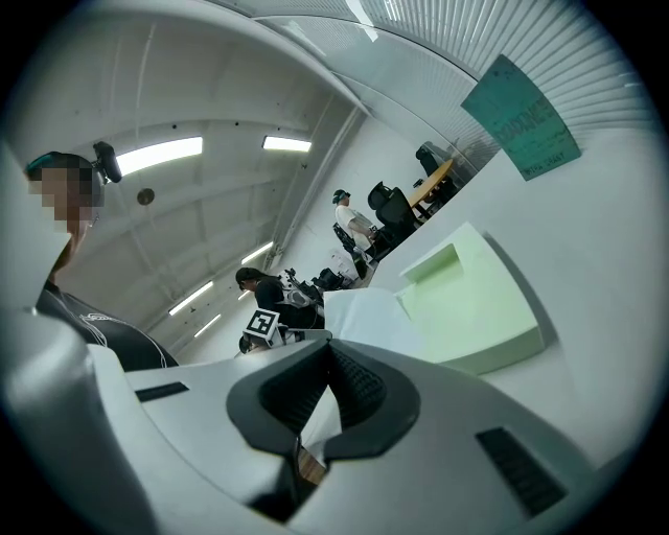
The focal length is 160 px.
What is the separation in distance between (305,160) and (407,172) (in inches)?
93.39

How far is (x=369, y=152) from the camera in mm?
3244

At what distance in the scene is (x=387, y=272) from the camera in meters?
0.769

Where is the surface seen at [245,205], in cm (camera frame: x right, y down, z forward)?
(-228.9, -153.7, 363.8)

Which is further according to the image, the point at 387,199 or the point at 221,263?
the point at 221,263

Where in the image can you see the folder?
[470,302]

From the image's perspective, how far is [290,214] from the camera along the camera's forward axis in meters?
4.514

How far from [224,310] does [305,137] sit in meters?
6.122

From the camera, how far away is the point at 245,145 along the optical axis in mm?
2375

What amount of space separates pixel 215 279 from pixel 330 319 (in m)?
5.087

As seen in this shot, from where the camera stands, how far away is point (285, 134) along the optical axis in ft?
9.532

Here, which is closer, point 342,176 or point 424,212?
point 424,212

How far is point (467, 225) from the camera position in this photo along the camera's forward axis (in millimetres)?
296

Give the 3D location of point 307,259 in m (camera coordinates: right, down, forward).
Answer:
(-0.938, -0.180, 5.689)

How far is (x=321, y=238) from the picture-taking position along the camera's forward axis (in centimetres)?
501.9

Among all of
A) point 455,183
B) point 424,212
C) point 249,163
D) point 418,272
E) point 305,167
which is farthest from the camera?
point 305,167

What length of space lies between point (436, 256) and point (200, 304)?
6265 millimetres

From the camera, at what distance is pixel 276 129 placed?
8.526ft
